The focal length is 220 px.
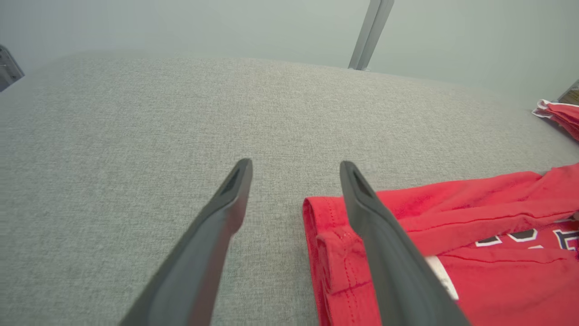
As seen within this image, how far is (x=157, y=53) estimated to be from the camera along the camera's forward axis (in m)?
0.311

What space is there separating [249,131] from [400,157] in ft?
0.525

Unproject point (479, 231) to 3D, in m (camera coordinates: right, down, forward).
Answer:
(0.154, 0.060, 0.171)

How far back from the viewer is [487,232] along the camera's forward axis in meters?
0.174

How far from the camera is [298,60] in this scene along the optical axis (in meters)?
0.649

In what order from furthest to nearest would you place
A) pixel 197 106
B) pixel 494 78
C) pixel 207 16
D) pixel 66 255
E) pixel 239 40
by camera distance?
pixel 494 78
pixel 239 40
pixel 207 16
pixel 197 106
pixel 66 255

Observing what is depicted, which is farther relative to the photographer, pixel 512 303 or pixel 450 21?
pixel 450 21

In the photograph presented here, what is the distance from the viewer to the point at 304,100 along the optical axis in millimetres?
278

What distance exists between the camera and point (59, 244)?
13.4cm

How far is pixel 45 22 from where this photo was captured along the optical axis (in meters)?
0.436

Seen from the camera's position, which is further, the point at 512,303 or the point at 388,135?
the point at 388,135

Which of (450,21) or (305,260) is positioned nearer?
(305,260)

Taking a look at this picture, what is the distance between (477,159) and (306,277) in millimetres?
246

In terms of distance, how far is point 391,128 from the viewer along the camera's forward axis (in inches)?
10.35

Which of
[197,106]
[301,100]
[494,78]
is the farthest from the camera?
[494,78]

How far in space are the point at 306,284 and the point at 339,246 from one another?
0.122 feet

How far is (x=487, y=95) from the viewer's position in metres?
0.386

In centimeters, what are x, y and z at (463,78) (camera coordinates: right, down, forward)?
(61.8, -27.5, 75.3)

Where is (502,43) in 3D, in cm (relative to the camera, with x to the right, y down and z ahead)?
(69.6, -36.8, 67.2)

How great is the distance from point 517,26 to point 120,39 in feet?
3.689

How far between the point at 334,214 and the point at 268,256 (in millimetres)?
53

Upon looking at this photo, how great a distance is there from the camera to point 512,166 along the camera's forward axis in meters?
0.253

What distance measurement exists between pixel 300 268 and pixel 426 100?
315 mm
